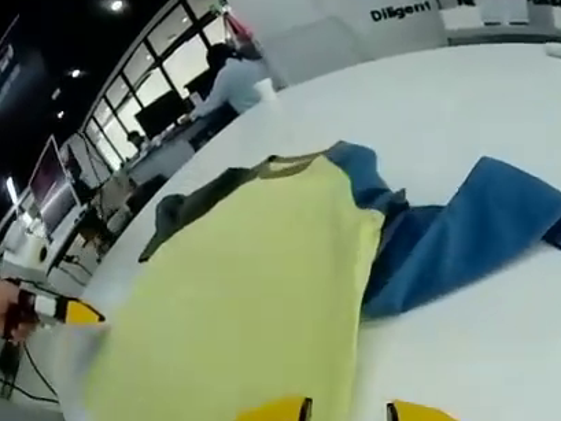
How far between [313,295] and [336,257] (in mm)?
35

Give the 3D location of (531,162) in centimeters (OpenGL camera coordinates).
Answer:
(21.7, 5.8, -18.8)

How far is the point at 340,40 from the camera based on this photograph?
1.18 meters

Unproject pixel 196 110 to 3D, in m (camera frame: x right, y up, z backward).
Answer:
(-0.687, 0.810, -2.168)

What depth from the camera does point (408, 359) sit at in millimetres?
128

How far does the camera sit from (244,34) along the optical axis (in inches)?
90.55

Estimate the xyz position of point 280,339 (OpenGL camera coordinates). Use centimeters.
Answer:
(-0.2, -8.5, -18.0)

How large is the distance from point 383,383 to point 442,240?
3.54 inches

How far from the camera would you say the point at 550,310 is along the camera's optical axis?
98 millimetres

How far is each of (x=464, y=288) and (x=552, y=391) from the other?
0.08 m

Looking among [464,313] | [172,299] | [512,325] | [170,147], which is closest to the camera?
[512,325]

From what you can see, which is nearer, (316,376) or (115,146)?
(316,376)

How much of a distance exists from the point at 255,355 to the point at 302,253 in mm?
92

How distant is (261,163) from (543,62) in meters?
0.64

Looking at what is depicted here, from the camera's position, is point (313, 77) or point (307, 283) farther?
point (313, 77)

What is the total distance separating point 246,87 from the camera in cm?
200.9

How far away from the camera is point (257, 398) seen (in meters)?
0.15

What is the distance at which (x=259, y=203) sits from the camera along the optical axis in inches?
13.78

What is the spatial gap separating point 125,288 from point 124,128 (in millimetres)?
5857

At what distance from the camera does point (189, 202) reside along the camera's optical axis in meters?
0.44

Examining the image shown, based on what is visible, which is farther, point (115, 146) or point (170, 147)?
point (115, 146)

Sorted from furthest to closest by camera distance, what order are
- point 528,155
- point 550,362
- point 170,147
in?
point 170,147 > point 528,155 > point 550,362

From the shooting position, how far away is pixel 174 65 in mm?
3772
